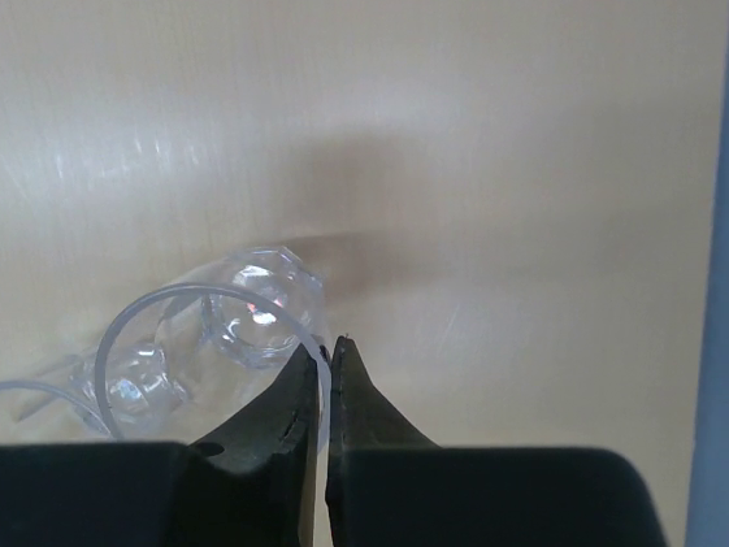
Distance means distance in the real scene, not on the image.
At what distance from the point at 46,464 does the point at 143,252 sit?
201mm

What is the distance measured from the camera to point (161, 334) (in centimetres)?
22.3

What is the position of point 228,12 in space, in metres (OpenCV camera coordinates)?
(-0.053, -0.101, 0.198)

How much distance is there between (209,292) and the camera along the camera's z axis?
0.216 m

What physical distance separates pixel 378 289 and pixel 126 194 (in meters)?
0.114

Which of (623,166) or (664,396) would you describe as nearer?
(623,166)

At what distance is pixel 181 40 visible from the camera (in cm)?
20.0

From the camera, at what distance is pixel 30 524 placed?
0.030 meters

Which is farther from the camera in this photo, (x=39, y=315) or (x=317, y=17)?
(x=39, y=315)

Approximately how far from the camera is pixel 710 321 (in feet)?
0.741

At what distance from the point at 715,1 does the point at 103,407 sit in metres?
0.299

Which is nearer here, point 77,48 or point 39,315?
point 77,48

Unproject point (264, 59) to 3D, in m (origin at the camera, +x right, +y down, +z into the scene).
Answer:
(-0.039, -0.084, 0.201)

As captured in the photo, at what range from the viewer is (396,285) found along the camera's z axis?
22.1 centimetres

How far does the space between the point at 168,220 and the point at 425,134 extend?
0.369 ft

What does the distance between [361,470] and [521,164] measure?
197mm

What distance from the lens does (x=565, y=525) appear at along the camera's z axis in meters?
0.030

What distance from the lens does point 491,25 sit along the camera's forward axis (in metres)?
0.199

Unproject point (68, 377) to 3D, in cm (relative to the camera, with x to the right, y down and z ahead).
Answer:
(-13.7, 4.8, 23.0)

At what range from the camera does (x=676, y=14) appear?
19.8cm

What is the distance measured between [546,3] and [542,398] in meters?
0.163
